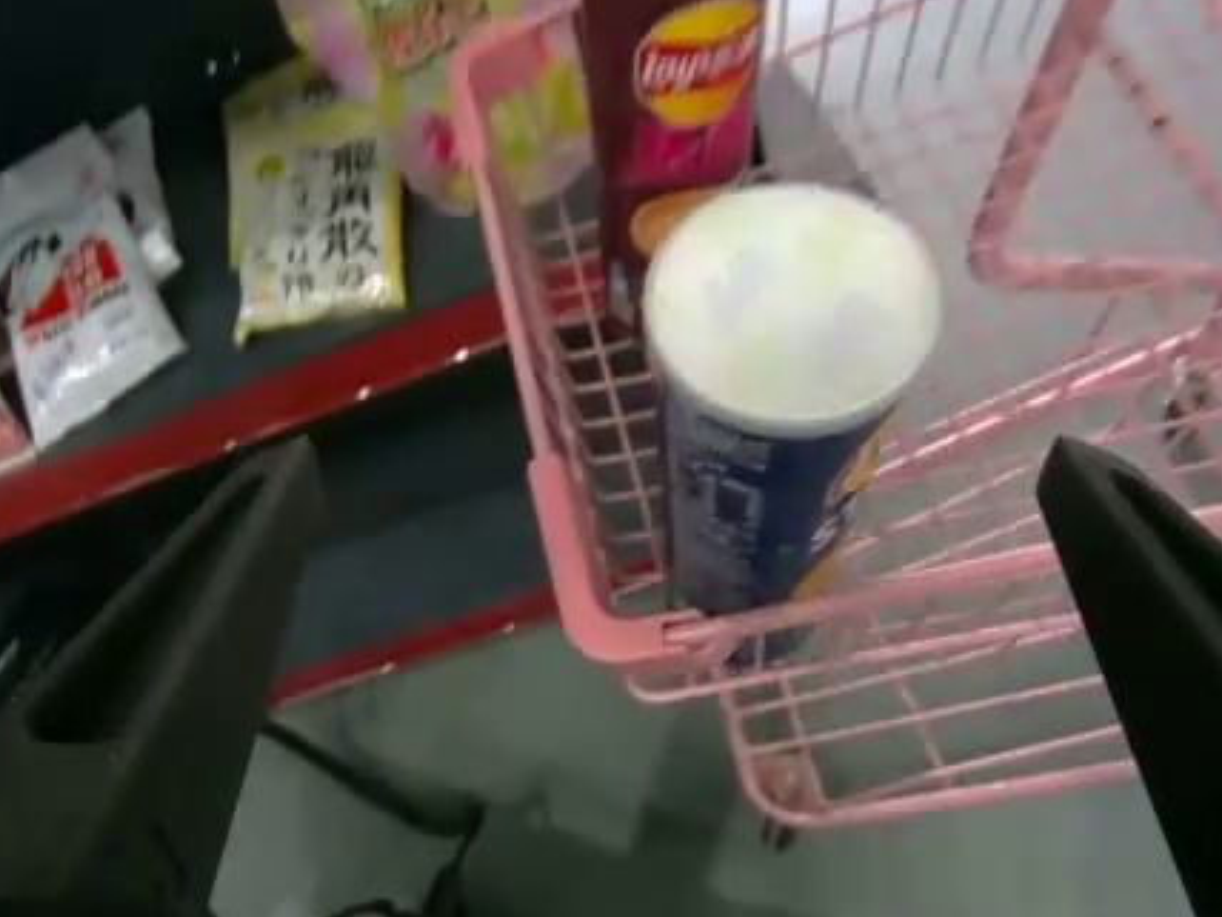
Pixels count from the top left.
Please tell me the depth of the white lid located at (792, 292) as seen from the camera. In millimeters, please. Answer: 203
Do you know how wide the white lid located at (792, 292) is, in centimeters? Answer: 6.2
